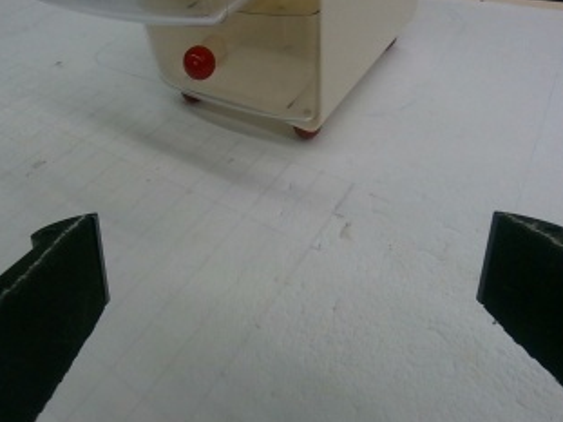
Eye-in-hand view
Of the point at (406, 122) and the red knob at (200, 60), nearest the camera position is the red knob at (200, 60).
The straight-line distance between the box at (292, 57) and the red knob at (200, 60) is 4.8 centimeters.
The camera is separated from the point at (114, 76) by 31.2 centimeters.
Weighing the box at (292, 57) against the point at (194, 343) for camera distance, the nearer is the point at (194, 343).
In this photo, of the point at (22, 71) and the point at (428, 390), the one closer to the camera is the point at (428, 390).
